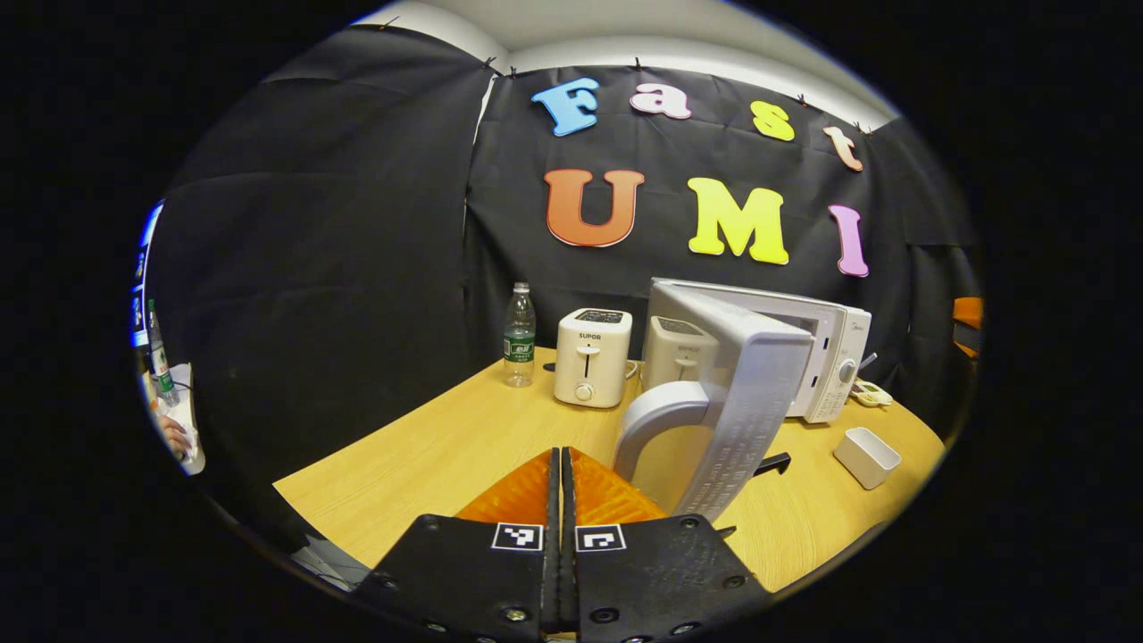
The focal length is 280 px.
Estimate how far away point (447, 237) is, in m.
0.779
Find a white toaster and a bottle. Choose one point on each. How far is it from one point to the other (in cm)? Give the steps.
White toaster: pixel (593, 340), depth ≈ 44.7 cm
Bottle: pixel (521, 315), depth ≈ 52.2 cm
Difference across the image ≈ 13.4 cm
Depth difference = 52.2 − 44.7 = 7.5 cm
Distance = √(difference across the image² + depth difference²) = √(13.4² + 7.5²) = 15.4 cm
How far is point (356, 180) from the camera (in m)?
0.495
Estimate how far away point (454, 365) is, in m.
0.880
